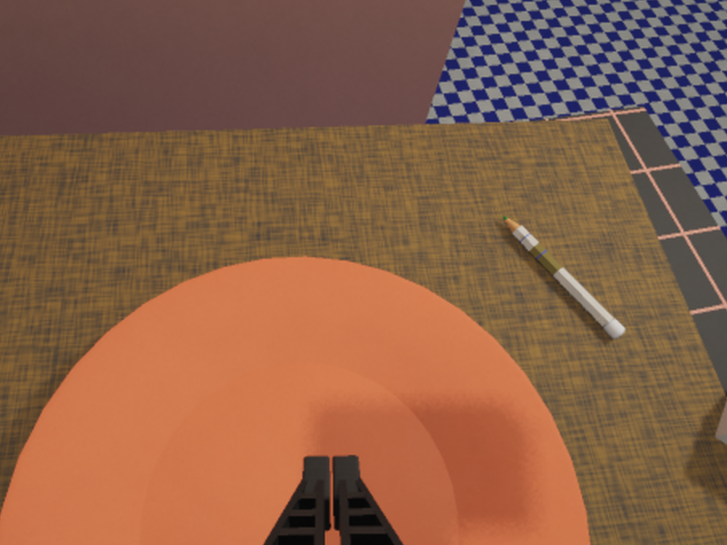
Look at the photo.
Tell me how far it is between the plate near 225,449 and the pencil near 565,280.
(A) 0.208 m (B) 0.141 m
(A)
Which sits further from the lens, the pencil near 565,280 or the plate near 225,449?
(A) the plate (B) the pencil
(B)
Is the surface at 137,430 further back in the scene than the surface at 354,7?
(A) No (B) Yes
(A)
